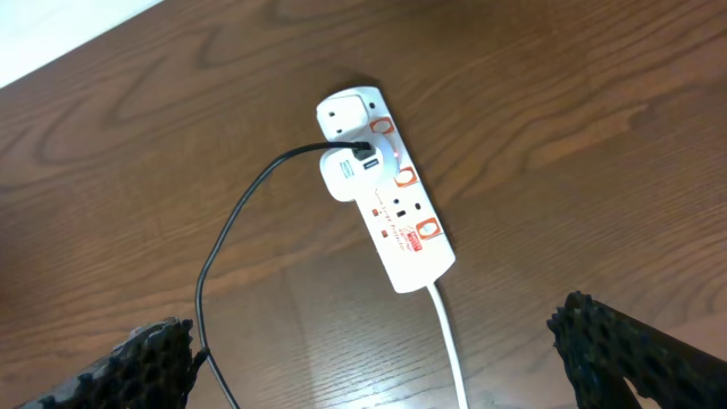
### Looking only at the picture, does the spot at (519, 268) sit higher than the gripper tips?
Yes.

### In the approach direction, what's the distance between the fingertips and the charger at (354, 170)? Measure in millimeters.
That'd be 241 mm.

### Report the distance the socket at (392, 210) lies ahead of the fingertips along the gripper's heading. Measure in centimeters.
Looks like 25 cm.

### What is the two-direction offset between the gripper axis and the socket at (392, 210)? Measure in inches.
It's 1 in to the right and 3 in down.

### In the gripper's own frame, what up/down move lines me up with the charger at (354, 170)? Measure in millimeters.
Move 40 mm down.

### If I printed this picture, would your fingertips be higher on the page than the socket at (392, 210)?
No.

